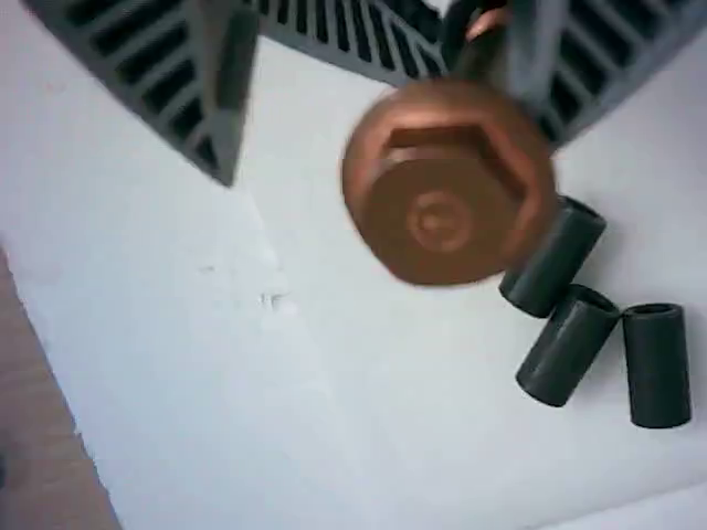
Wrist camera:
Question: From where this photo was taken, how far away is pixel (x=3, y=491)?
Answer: 26.8 centimetres.

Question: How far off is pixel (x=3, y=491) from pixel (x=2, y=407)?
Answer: 4.5 centimetres.

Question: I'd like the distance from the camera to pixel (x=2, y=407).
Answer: 27.4 centimetres.

